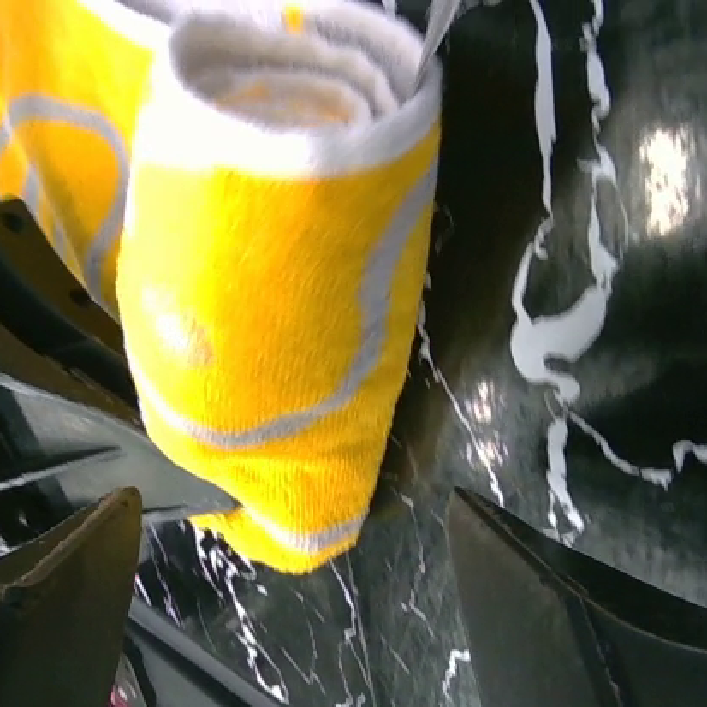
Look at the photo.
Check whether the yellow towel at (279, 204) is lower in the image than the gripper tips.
no
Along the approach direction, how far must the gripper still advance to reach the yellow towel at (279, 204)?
19 mm
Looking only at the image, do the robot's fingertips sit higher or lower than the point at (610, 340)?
lower
